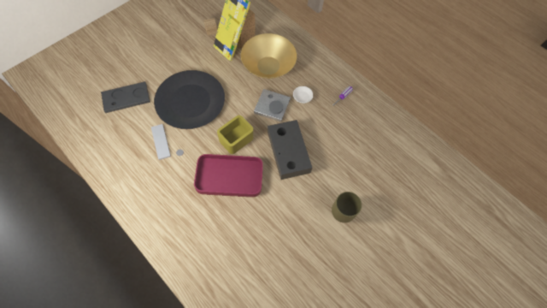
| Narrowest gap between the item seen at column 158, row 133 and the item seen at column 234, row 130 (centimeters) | 13 |
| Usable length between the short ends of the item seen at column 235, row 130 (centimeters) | 7 |
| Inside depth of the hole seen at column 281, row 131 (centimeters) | 3 |
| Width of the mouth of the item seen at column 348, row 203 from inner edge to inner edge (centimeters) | 6 |
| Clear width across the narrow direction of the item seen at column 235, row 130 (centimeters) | 5 |
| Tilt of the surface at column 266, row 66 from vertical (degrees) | 90 |
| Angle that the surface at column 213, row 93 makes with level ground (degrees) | 17 |
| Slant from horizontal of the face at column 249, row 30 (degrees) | 90 |
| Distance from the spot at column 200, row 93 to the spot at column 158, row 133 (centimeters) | 16 |
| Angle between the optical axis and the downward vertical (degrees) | 25 |
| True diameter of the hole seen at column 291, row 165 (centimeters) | 2 |
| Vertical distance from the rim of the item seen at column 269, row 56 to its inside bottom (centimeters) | 5 |
